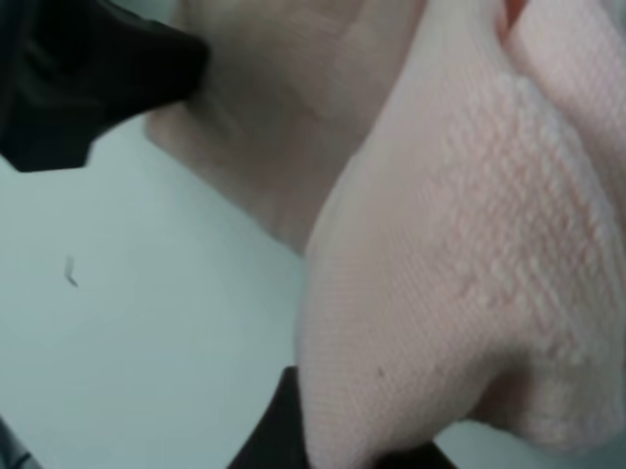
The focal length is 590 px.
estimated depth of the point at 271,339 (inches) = 8.8
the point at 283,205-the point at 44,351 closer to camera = point at 283,205
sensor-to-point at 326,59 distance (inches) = 7.4
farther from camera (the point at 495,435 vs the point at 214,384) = point at 214,384
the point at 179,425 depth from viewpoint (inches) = 10.2
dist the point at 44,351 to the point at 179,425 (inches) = 3.5
